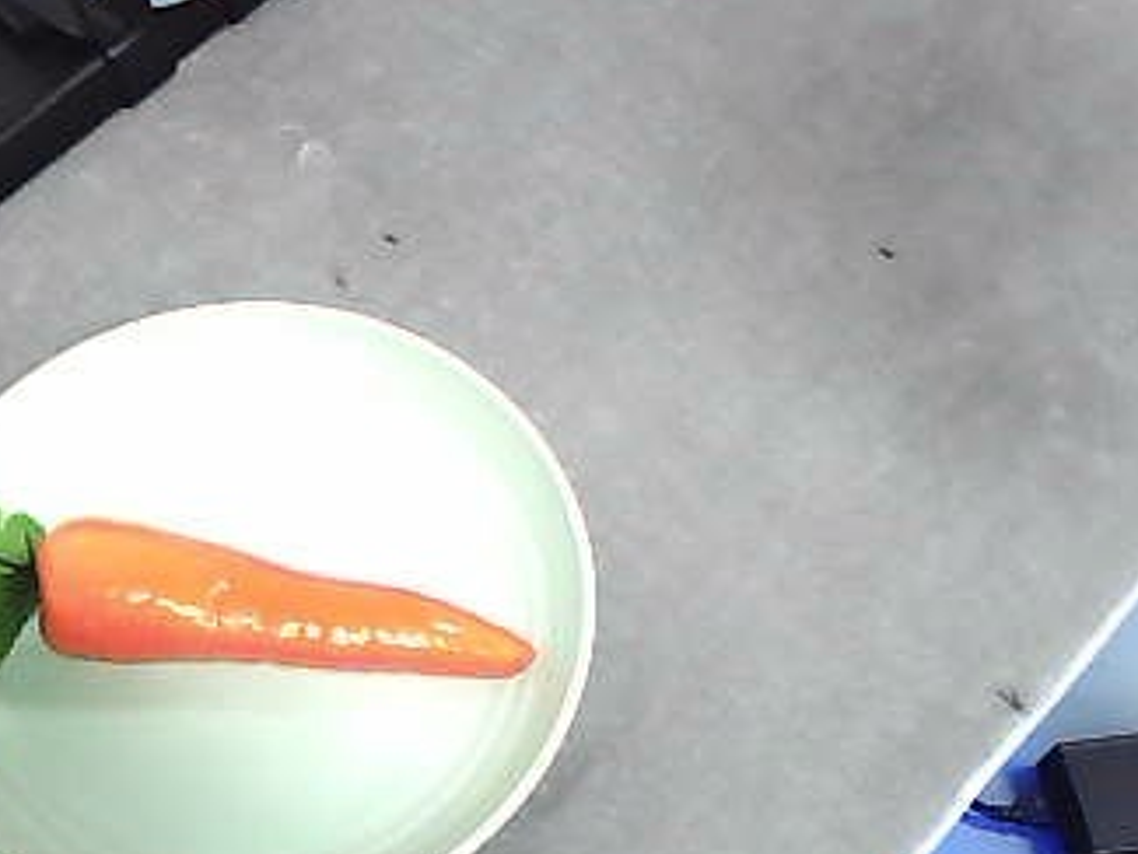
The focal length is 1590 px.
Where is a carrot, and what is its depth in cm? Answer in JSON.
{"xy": [127, 589], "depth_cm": 44.4}
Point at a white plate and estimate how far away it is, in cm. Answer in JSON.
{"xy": [166, 799], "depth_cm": 44.8}
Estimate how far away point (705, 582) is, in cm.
48.0
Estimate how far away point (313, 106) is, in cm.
56.4
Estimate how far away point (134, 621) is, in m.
0.445
